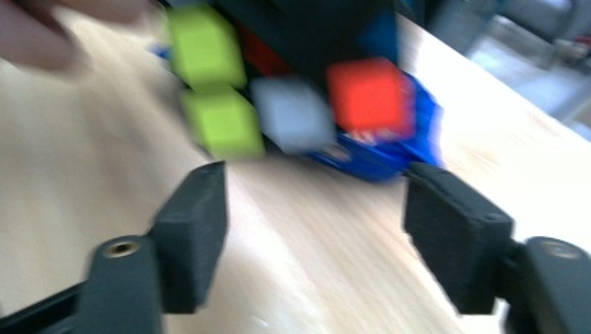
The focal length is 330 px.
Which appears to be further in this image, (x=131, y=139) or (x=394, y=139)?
(x=394, y=139)

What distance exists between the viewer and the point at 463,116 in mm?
350

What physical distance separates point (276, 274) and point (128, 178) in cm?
10.2

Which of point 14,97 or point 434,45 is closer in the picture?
point 14,97

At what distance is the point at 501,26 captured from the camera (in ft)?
10.61

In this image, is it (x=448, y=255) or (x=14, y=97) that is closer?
(x=448, y=255)

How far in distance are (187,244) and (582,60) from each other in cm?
405.1

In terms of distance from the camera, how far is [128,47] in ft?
0.90

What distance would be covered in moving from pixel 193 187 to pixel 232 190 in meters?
0.12

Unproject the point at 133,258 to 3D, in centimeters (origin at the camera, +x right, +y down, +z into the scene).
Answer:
(-3.0, 1.7, 6.0)

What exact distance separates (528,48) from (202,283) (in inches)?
147.98

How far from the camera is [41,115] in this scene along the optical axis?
20.1 centimetres

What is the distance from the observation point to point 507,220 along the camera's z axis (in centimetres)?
6.9

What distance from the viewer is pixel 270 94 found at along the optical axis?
0.11 metres

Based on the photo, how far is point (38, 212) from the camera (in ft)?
0.53

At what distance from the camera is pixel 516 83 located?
7.629 ft

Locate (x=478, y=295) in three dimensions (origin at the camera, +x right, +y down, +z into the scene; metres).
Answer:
(0.042, 0.030, 0.075)

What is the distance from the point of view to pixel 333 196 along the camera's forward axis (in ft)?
0.73

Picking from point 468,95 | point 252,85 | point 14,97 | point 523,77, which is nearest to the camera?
point 252,85

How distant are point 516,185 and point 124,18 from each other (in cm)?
32.0

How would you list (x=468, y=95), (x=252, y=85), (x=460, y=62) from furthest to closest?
(x=460, y=62) > (x=468, y=95) > (x=252, y=85)

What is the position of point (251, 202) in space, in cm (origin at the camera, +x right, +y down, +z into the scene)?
(-2.7, 2.2, 20.1)

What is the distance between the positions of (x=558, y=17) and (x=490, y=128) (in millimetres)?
2879
